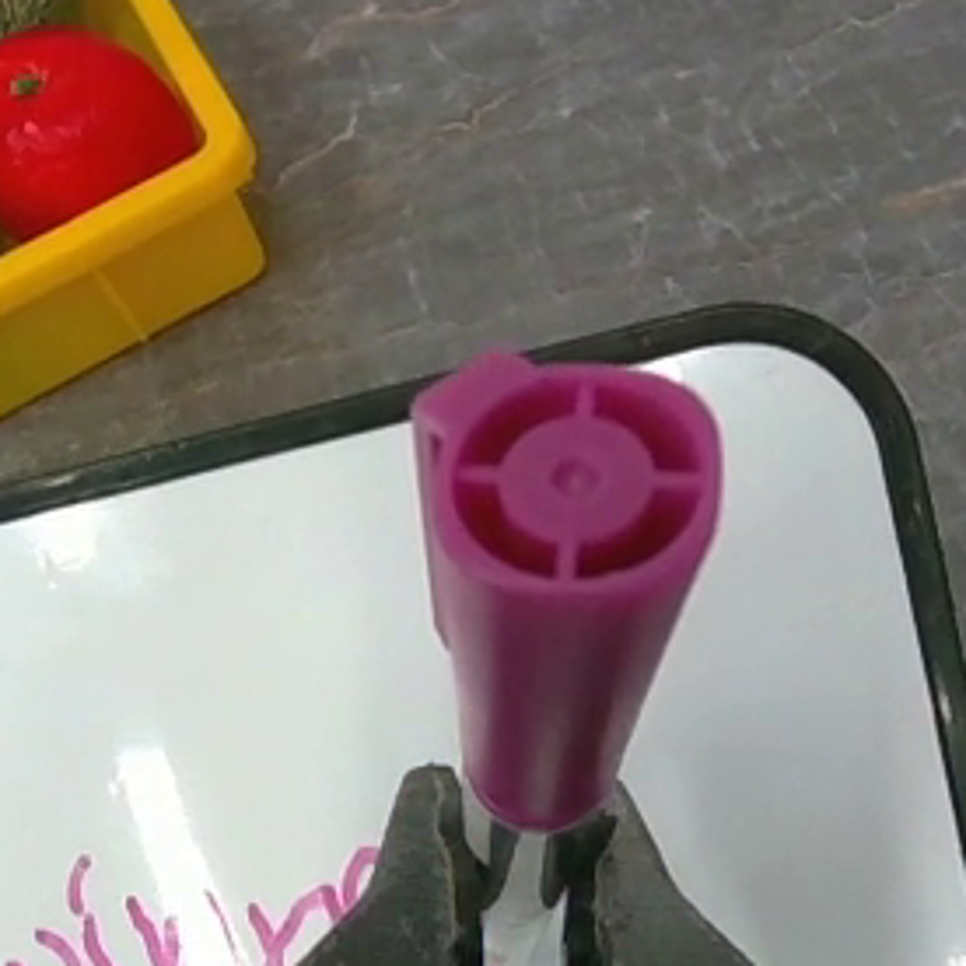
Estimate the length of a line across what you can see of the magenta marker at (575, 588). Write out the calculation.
Real span ≈ 1.4 cm
Edges: (431, 603), (699, 576)
Apparent span = √((699 - 431)² + (603 - 576)²) = 269 px
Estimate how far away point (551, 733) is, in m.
0.078
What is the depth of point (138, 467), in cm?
20.5
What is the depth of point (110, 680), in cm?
21.0
